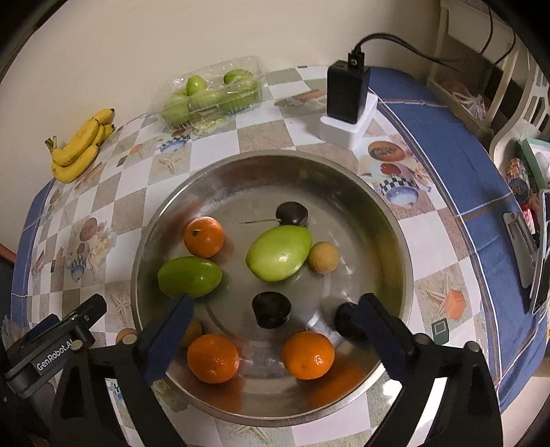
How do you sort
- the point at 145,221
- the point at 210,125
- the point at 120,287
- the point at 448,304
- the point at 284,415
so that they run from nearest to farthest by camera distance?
the point at 284,415 < the point at 448,304 < the point at 120,287 < the point at 145,221 < the point at 210,125

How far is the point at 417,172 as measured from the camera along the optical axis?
0.664 feet

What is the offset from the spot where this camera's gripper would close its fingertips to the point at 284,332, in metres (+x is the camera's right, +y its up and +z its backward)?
(0.008, -0.041, -0.029)

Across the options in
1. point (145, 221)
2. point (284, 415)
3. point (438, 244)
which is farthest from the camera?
point (145, 221)

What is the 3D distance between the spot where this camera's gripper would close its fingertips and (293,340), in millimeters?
38

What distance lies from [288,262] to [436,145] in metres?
0.283

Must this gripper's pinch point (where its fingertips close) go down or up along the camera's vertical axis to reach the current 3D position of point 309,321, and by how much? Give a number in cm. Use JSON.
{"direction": "down", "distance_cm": 3.3}

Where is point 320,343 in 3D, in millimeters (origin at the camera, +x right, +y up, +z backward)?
(31, -72, -127)

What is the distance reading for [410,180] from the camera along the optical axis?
0.199 meters

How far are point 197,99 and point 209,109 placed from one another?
0.026m

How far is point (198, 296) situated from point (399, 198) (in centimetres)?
21.8

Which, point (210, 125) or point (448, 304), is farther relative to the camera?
point (210, 125)

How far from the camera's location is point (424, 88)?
0.292m

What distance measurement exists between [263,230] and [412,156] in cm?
21.3

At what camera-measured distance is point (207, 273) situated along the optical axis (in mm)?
161

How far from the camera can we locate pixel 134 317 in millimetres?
144

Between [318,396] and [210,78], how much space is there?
470mm

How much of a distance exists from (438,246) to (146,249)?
0.941 feet

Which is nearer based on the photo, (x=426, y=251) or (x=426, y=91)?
(x=426, y=251)

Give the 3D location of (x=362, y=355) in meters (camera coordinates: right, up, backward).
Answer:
(0.066, -0.088, -0.129)

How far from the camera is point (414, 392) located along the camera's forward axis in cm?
3.8

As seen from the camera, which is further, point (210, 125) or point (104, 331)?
point (210, 125)

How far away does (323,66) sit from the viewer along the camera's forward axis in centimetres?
33.0

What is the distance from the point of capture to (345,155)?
8.86 inches

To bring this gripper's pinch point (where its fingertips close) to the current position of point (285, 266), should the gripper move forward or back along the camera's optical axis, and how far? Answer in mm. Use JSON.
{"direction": "forward", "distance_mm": 23}

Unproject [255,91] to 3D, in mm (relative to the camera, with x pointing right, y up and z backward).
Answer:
(-26, 212, -254)

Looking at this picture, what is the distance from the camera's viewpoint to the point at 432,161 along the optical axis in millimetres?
208
